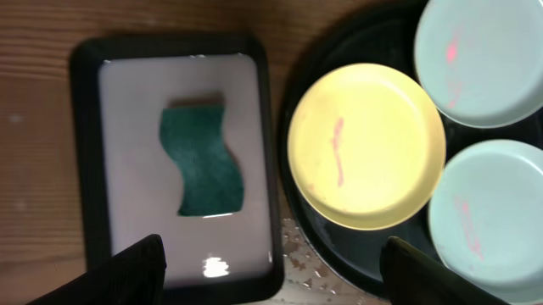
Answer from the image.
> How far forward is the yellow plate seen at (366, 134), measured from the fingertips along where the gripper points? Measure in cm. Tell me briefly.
Looks like 23.1 centimetres.
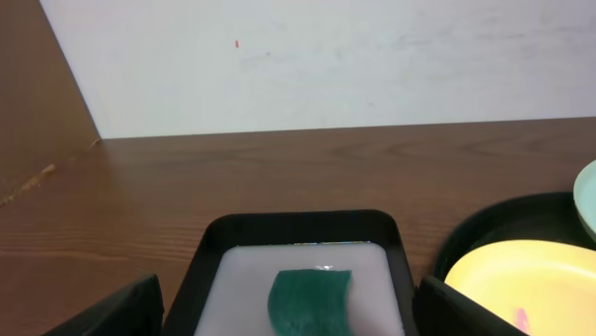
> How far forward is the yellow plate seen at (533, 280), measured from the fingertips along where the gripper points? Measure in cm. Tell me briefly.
Looks like 13.6 centimetres.
